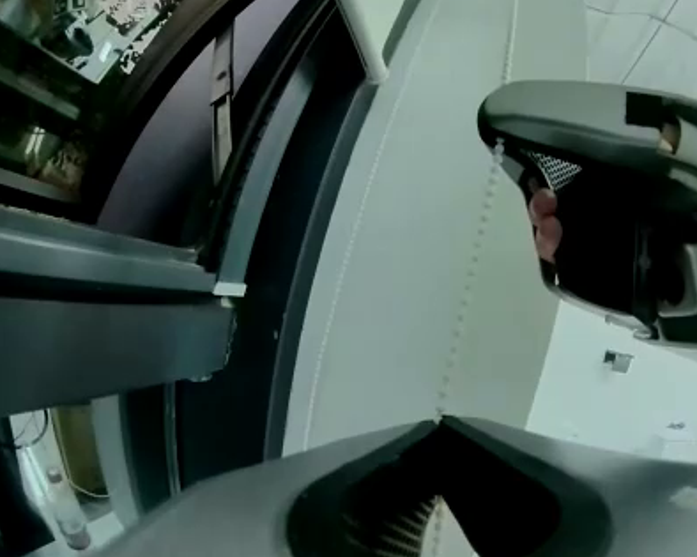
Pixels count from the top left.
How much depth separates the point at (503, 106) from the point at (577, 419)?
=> 109.0 centimeters
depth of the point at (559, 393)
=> 125.8 centimeters
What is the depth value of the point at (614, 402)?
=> 106.7 centimeters
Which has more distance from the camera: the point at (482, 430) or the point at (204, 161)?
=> The point at (204, 161)
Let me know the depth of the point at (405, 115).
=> 26.8 centimeters
